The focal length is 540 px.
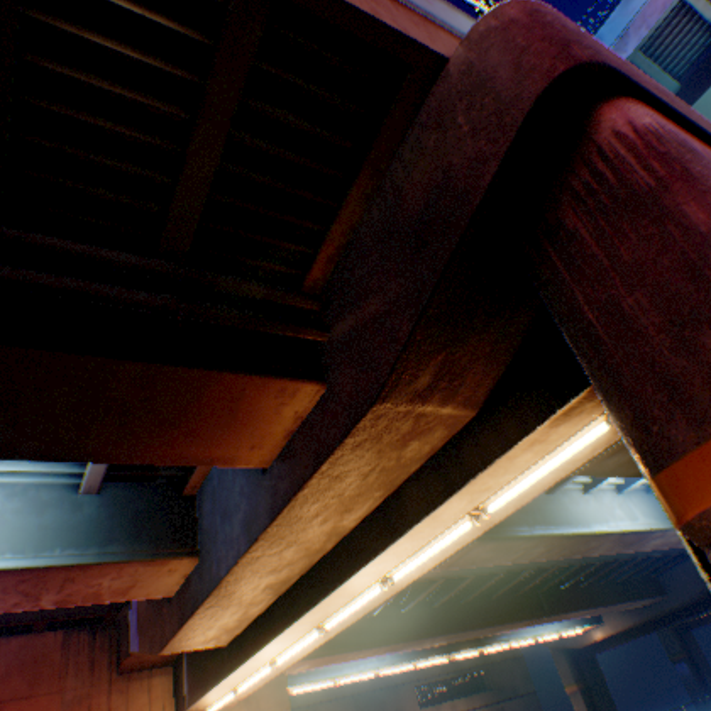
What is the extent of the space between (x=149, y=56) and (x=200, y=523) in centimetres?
794

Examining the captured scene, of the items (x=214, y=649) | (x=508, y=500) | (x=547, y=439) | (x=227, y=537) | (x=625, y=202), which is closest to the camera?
(x=625, y=202)

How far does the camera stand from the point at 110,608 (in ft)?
52.1

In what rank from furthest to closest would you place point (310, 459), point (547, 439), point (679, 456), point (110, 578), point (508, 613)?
1. point (508, 613)
2. point (110, 578)
3. point (310, 459)
4. point (547, 439)
5. point (679, 456)

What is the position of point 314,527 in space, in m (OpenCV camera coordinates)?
(-0.58, 2.54, 8.01)

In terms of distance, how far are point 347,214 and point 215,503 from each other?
232 inches

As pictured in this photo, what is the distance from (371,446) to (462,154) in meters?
3.36

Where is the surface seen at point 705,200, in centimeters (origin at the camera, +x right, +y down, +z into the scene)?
(240, -106, 358)

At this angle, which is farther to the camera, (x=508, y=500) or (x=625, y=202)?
(x=508, y=500)

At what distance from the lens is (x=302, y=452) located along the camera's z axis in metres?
6.96

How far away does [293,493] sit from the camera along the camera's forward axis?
7.01 meters

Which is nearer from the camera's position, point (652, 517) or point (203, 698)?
point (203, 698)

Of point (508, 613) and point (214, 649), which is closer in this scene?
point (214, 649)

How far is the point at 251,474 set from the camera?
841cm

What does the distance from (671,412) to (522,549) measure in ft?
43.6

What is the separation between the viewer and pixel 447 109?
5.22m

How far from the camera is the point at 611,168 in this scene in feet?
13.5

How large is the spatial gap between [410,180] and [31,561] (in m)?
8.32

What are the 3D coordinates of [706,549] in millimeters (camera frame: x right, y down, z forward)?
(2235, 1233, 3300)

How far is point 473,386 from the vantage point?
19.9 ft

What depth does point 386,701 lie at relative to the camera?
42.3 m

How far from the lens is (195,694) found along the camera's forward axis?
13704mm

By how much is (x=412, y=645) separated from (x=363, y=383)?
22708 mm
